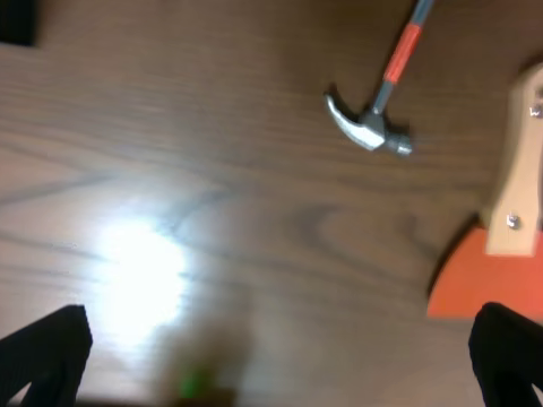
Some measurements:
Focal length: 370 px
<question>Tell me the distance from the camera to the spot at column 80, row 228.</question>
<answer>approx. 260 mm</answer>
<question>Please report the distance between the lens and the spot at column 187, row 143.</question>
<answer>approx. 248 mm</answer>
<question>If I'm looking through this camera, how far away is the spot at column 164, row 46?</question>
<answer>approx. 231 mm</answer>
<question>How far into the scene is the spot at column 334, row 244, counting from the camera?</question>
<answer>approx. 272 mm</answer>
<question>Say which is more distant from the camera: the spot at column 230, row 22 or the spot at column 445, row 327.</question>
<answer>the spot at column 445, row 327</answer>
